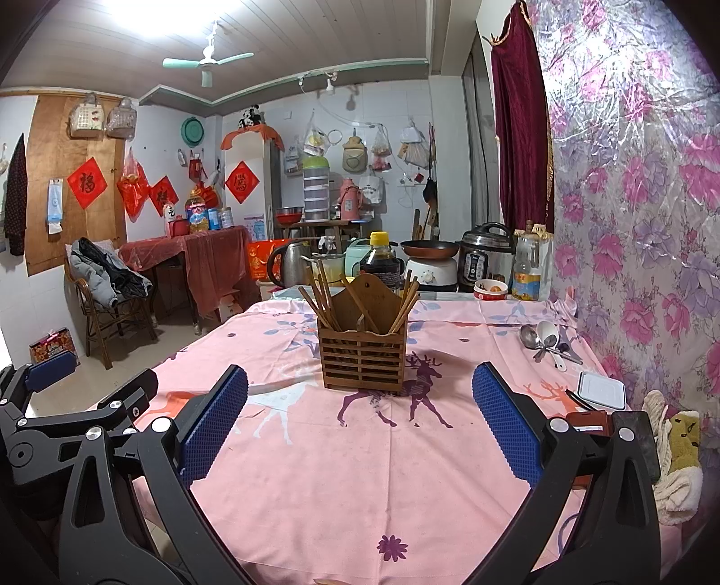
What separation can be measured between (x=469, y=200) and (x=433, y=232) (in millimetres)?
452

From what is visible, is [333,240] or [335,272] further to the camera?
[333,240]

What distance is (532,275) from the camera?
31.28 inches

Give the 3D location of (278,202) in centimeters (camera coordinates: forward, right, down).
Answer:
(272.2, -85.8, -89.0)

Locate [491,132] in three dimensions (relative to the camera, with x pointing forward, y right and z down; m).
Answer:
(2.039, 1.189, -1.412)

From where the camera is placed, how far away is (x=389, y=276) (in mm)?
487

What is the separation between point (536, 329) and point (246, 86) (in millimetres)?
3026

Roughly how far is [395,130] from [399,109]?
9.52 inches

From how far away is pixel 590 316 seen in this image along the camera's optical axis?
21.01 inches

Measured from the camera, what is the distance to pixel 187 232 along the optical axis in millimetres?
1659

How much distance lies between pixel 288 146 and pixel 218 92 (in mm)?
1023

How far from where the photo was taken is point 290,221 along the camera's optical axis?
2360 mm

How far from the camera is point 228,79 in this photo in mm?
1814

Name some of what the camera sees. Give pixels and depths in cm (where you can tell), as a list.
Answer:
- wall covering (638, 189)
- white towel (675, 477)
- tablecloth (341, 485): 27.1 cm
- curtain (517, 131): 92.7 cm
- spoons (546, 339): 56.2 cm
- utensil holder (362, 355): 45.1 cm

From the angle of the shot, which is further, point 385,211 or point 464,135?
point 385,211

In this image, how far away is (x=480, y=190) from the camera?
2.205m

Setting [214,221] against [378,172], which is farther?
[378,172]

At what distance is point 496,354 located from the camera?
53.8cm
